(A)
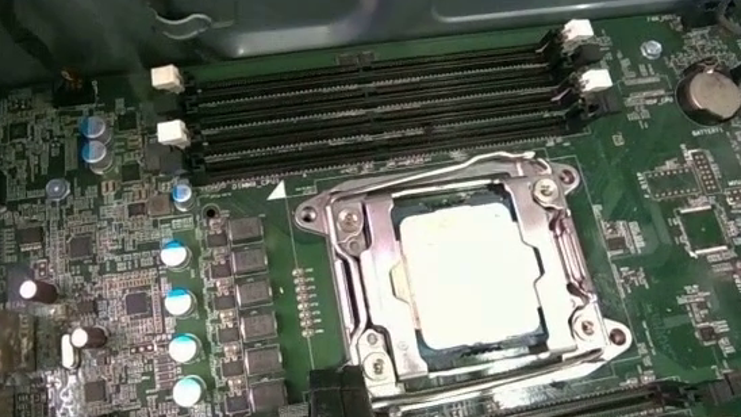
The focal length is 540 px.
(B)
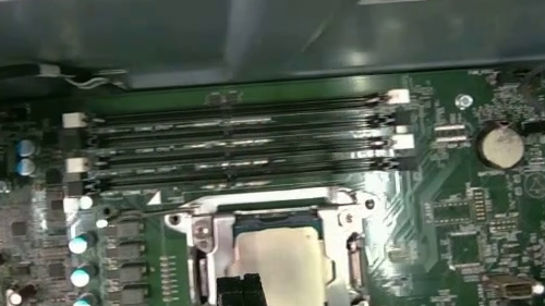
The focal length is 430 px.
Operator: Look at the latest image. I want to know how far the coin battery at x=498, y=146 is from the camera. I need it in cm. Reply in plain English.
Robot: I'd estimate 20.6 cm.
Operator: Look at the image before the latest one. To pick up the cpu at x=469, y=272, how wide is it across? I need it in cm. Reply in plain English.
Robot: The cpu at x=469, y=272: about 4.4 cm.
